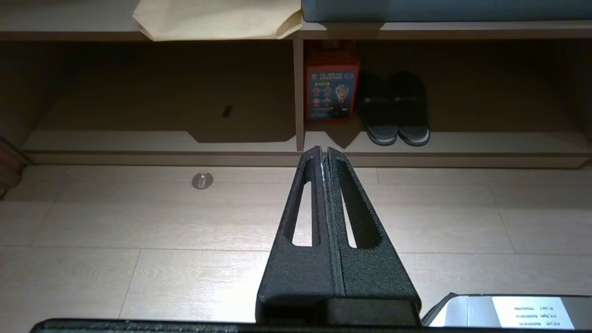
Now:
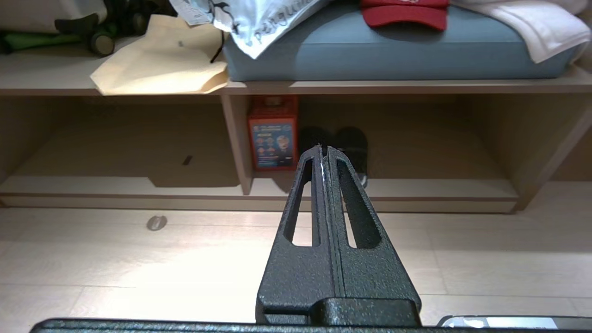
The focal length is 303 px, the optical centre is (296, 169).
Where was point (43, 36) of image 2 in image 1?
out of view
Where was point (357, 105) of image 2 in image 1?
[408, 44]
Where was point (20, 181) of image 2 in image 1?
[46, 137]
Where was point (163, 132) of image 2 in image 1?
[193, 77]
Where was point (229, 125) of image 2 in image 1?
[296, 75]
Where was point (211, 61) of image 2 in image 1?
out of view
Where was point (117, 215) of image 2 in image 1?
[158, 173]
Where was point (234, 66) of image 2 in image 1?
[314, 3]
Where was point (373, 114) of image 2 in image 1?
[427, 55]
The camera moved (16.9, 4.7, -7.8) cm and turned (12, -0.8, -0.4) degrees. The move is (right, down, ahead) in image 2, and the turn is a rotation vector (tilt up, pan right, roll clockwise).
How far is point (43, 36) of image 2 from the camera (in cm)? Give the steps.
Same point in image 1: out of view, so can't triangulate
Depth by eye ≈ 80.8 cm
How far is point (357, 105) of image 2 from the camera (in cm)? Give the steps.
Same point in image 1: (408, 44)
Lens distortion: small
Corrected for the turn = (408, 44) rotated by (-12, 0.8, 0.4) degrees = (407, 114)
Parallax in x = 407 − 357 = 50 px
Pixels from centre = 407 − 296 = 111 px
Depth = (focal length × move right − pixels from centre × move ahead) / parallax = (303 × 16.9 − 111 × (-7.8)) / 50 = (5120.7 − (-865.8)) / 50 = 5986.5 / 50 = 119.7 cm
